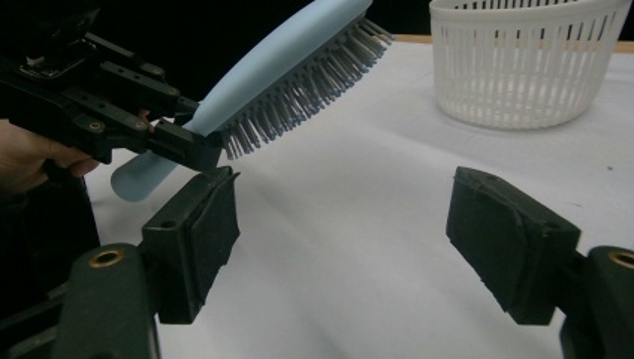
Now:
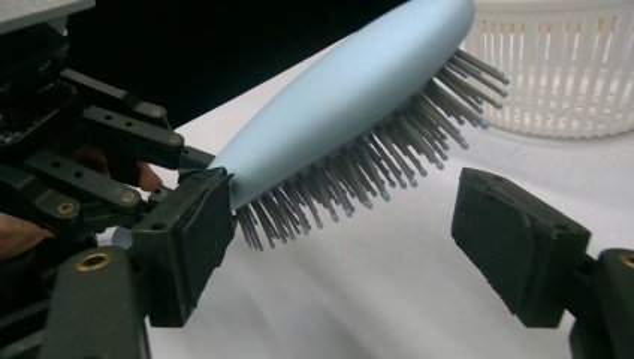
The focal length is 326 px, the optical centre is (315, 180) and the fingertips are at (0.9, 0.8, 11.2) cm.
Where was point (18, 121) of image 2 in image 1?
[56, 63]
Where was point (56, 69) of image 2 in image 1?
[85, 28]
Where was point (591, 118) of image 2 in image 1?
[530, 115]
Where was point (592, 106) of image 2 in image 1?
[533, 106]
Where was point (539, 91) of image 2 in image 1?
[488, 93]
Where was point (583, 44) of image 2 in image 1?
[529, 57]
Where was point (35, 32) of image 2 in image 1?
out of view
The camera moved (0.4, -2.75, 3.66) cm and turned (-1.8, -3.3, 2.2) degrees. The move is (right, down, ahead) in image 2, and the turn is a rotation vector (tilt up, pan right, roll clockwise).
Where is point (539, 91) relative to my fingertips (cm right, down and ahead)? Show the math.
Same point in image 1: (488, 93)
Lens distortion: small
Without the rotation = (488, 93) rotated by (1.8, 3.3, -2.2) degrees = (511, 72)
Parallax in x = 511 − 539 = -28 px
Pixels from centre = 511 − 315 = 196 px
Depth = (focal length × move right − pixels from centre × move ahead) / parallax = (326 × 0.4 − 196 × 3.66) / (-28) = (130.4 − 717.36) / (-28) = -586.96 / (-28) = 21.0 cm
Right of the camera ≈ 14.6 cm
Down from the camera ≈ -5.8 cm
Offset = (right, down, depth) − fingertips = (14.6, -5.8, 21.0) − (0.9, 0.8, 11.2) = (13.7, -6.6, 9.8) cm
Between the fingers? no
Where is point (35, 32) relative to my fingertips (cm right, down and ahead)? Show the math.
Same point in image 1: out of view, so can't triangulate
Depth by eye ≈ 12.3 cm
Right of the camera ≈ -10.7 cm
Down from the camera ≈ -5.7 cm
Offset = (right, down, depth) − fingertips = (-10.7, -5.7, 12.3) − (0.9, 0.8, 11.2) = (-11.6, -6.5, 1.1) cm
Between the fingers? no
